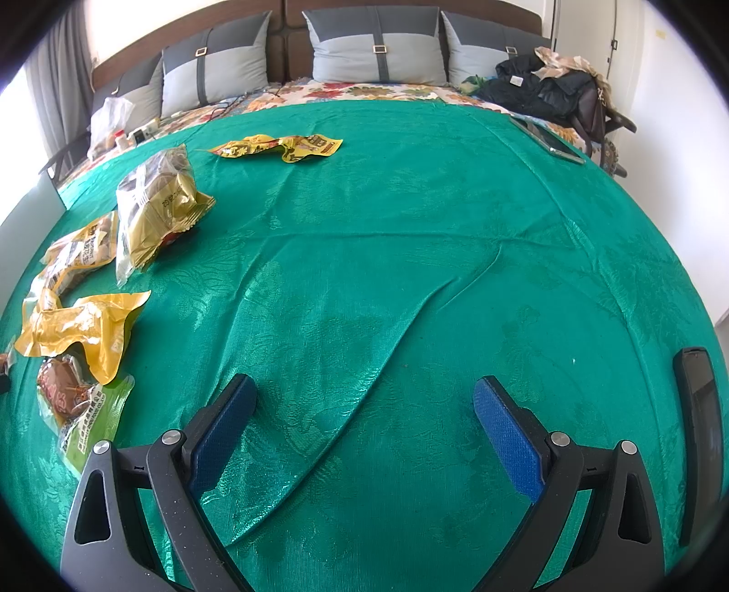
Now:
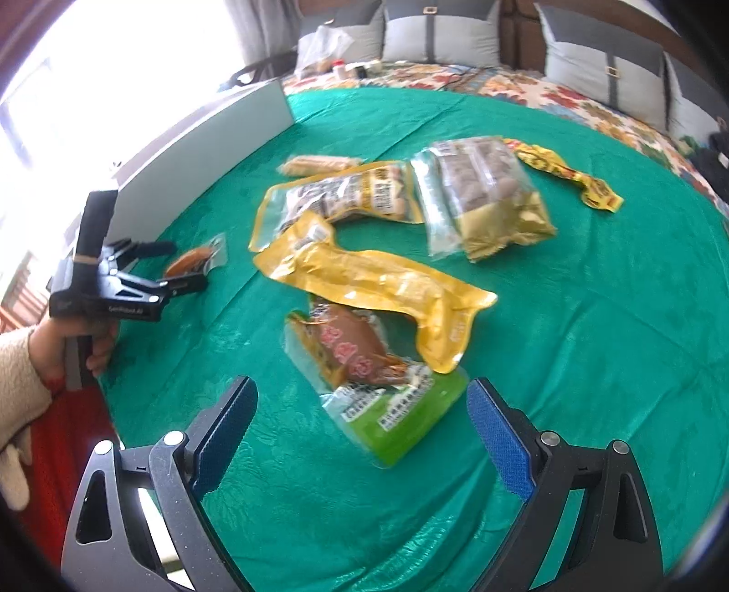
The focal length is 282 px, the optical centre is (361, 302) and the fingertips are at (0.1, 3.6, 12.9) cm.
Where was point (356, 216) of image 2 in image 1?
[78, 276]
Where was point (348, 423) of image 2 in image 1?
[66, 456]
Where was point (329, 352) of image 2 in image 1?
[47, 399]
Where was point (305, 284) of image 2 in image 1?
[40, 351]
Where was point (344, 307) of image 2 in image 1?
[55, 357]
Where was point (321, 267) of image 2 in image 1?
[44, 331]
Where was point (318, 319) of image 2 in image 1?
[40, 375]
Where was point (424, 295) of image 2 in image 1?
[94, 320]
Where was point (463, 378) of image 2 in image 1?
[129, 384]
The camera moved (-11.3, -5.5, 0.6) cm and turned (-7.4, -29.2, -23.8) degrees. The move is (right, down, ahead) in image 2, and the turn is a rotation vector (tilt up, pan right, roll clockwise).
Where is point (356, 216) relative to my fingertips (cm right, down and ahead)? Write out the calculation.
In image 1: (78, 276)
Lens distortion: too large to triangulate
Depth by eye ≈ 23.1 cm
Right of the camera ≈ -0.5 cm
Down from the camera ≈ -7.3 cm
From the fingertips = (right, down, depth) - fingertips = (-0.5, -7.3, 23.1) - (0.1, 3.6, 12.9) = (-0.6, -10.9, 10.2) cm
Would the fingertips close on that exact spot? no
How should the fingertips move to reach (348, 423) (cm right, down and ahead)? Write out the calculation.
In image 1: (66, 456)
Lens distortion: large, but it has little effect on this depth
Without the rotation = (66, 456) rotated by (7.4, 29.2, 23.8) degrees = (260, 310)
Disparity in y = 310 - 423 = -113 px
Pixels from centre = 310 - 302 = 8 px
Depth = (focal length * move down - pixels from centre * move ahead) / disparity = (282 * (-5.5) - 8 * 0.6) / (-113) = (-1551 - 4.8) / (-113) = -1555.8 / (-113) = 13.8 cm
Right of the camera ≈ -0.7 cm
Down from the camera ≈ 6.3 cm
From the fingertips = (right, down, depth) - fingertips = (-0.7, 6.3, 13.8) - (0.1, 3.6, 12.9) = (-0.8, 2.7, 0.9) cm
Would the fingertips close on that exact spot? no
